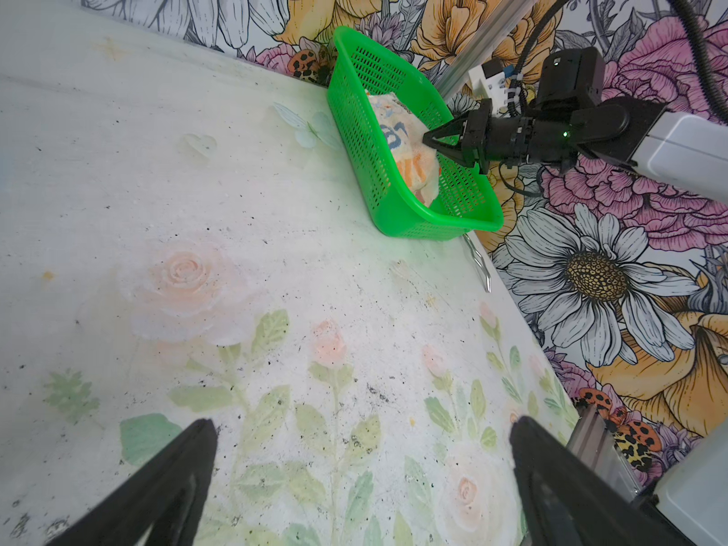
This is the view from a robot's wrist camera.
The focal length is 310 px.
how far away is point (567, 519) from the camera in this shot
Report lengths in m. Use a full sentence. The distance between the lens and point (567, 519) is 0.079 metres.
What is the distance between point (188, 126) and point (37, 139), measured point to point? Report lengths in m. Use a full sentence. The segment joining point (188, 126) and point (37, 139) has a length of 0.130 metres.
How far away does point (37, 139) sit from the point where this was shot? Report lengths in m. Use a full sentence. Point (37, 139) sits 0.255 metres from the camera.
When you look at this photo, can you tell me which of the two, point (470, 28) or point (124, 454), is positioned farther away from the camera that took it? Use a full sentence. Out of point (470, 28) and point (124, 454), the one further from the camera is point (470, 28).
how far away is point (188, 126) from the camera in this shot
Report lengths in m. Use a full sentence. From the viewpoint of this photo, point (188, 126) is 0.350 metres away.
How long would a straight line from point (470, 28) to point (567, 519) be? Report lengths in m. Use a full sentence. Going straight from point (470, 28) to point (567, 519) covers 0.807 metres.
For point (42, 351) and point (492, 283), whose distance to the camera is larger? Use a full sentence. Given point (42, 351) and point (492, 283), the farther one from the lens is point (492, 283).
